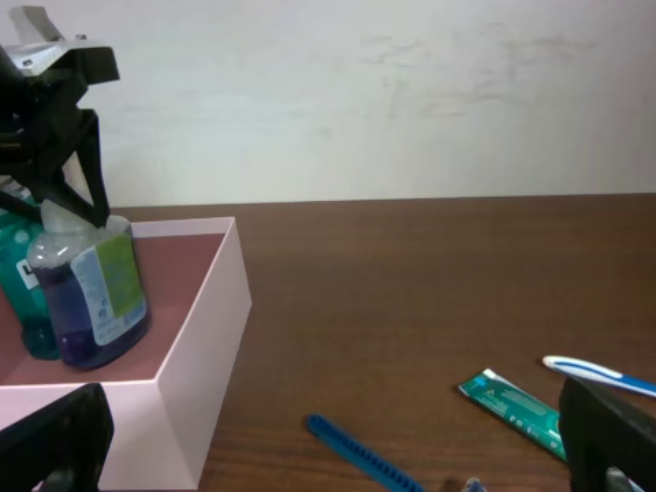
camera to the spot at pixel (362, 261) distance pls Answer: 0.485 meters
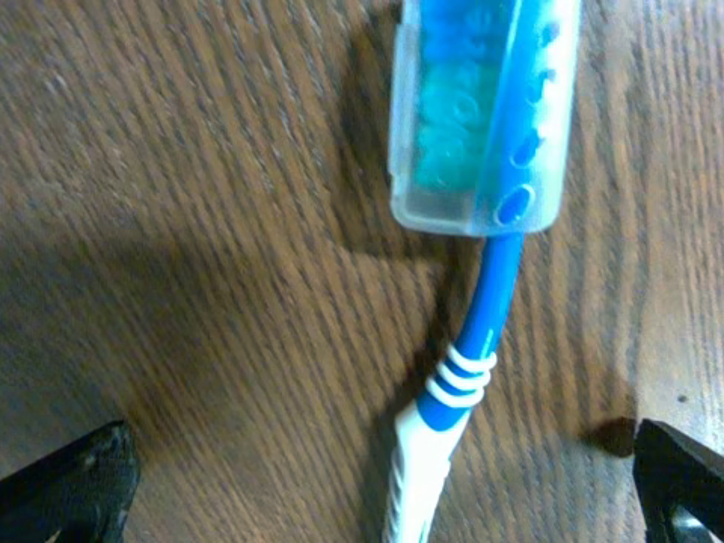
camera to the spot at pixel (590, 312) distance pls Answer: 0.090 meters
